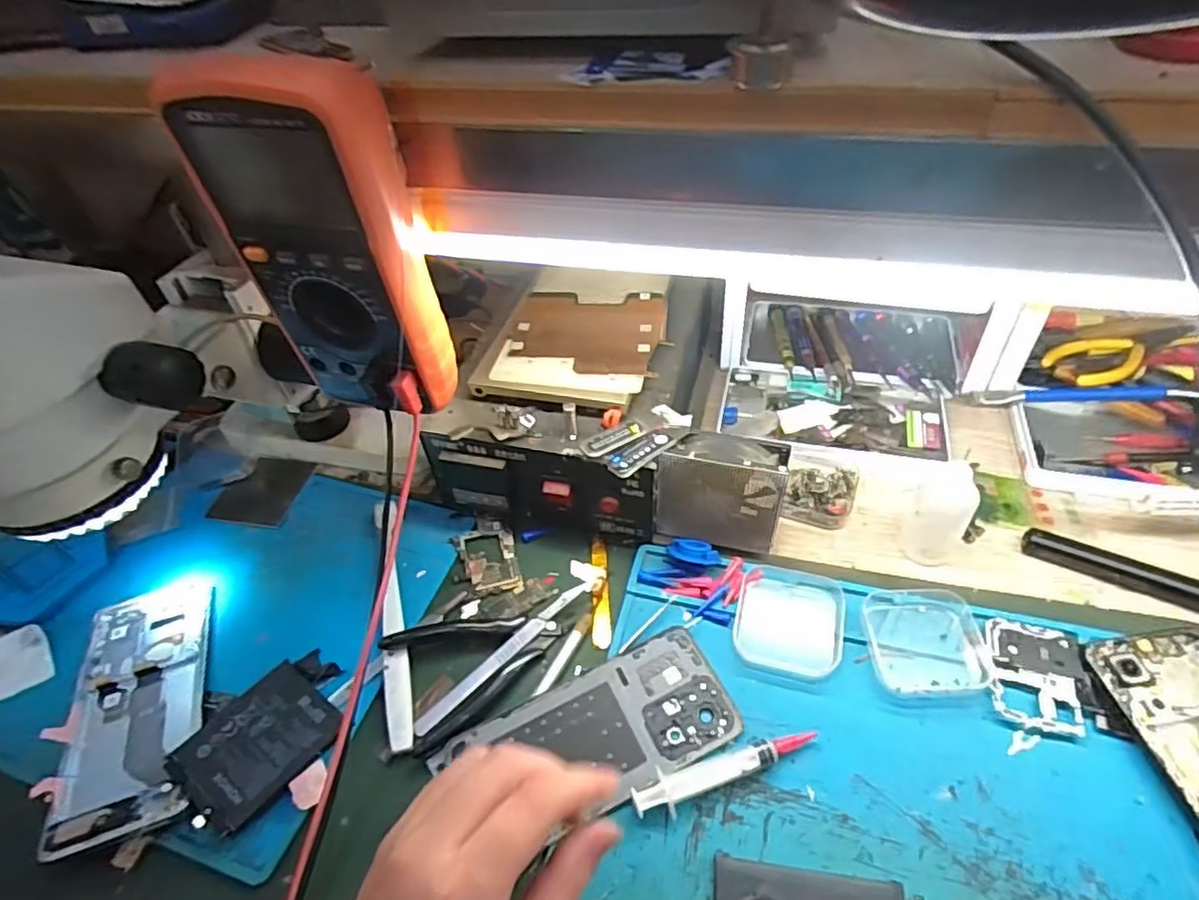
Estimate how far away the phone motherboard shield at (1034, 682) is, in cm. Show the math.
Edge pixels: (1030, 624), (1030, 734)
Actual size ~ 6.4 cm
Size in the image = 734 - 624 = 110 px
Focal length ~ 640 px
Distance = focal length * actual size / size in the image = 640 * 6.4 / 110 = 37.2 cm
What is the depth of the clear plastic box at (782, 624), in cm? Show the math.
Edge pixels: (732, 624), (845, 624)
Actual size ~ 7.1 cm
Size in the image = 845 - 732 = 113 px
Distance = focal length * actual size / size in the image = 640 * 7.1 / 113 = 40.2 cm
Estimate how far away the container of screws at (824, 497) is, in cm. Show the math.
Edge pixels: (786, 486), (854, 500)
Actual size ~ 5.2 cm
Size in the image = sqrt((854 - 786)**2 + (500 - 486)**2) = 69 px
Distance = focal length * actual size / size in the image = 640 * 5.2 / 69 = 48.2 cm
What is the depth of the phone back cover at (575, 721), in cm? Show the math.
Edge pixels: (430, 767), (693, 636)
Actual size ~ 16.6 cm
Size in the image = sqrt((693 - 430)**2 + (767 - 636)**2) = 294 px
Distance = focal length * actual size / size in the image = 640 * 16.6 / 294 = 36.1 cm
